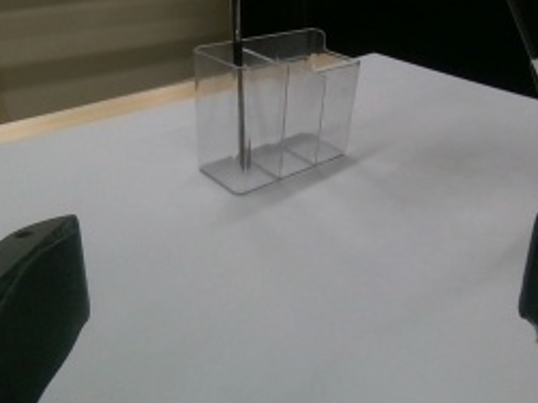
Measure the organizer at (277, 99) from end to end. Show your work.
Actual span: about 13.1 cm
Endpoints: (197, 123), (352, 99)
Span in the image = sqrt((352 - 197)^2 + (123 - 99)^2) = 157 px
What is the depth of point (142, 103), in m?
0.568
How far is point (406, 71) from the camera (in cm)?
64.3
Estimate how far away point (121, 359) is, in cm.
22.9
